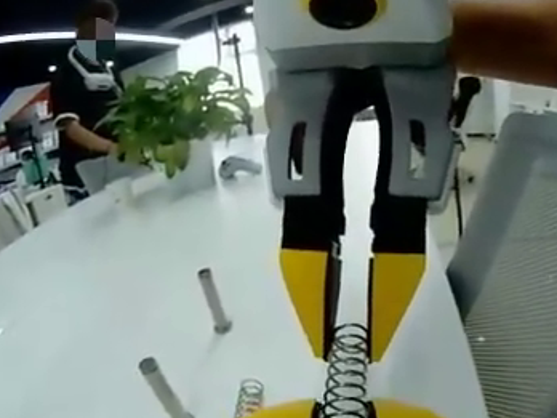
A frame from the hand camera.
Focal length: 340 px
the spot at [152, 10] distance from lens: 388 cm.
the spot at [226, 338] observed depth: 27 cm.
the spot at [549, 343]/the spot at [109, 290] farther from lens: The spot at [109, 290].
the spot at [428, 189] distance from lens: 12 cm.
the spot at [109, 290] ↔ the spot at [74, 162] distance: 118 cm.
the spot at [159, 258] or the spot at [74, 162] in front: The spot at [159, 258].
